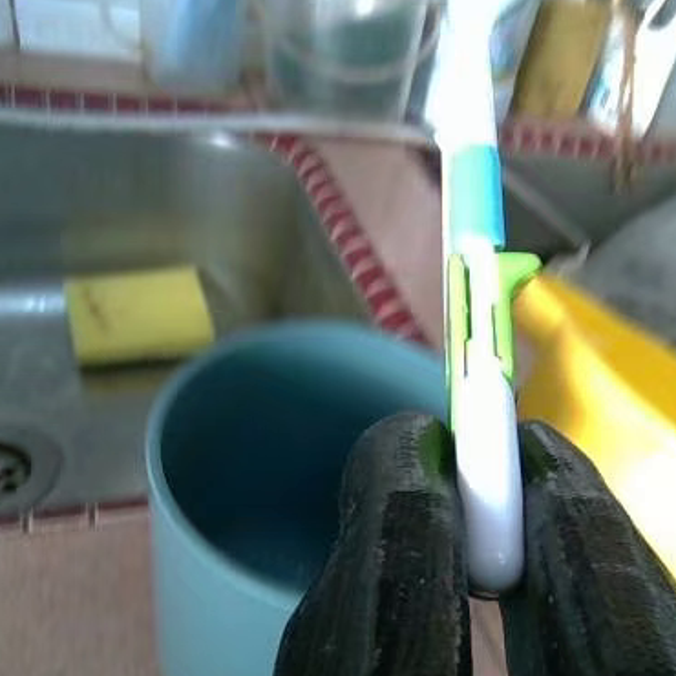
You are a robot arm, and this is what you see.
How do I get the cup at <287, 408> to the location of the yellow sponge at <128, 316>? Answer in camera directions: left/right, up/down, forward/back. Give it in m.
0.163 to the left, then 0.058 up, then 0.308 forward
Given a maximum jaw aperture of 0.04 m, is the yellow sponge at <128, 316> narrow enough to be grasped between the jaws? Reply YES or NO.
NO
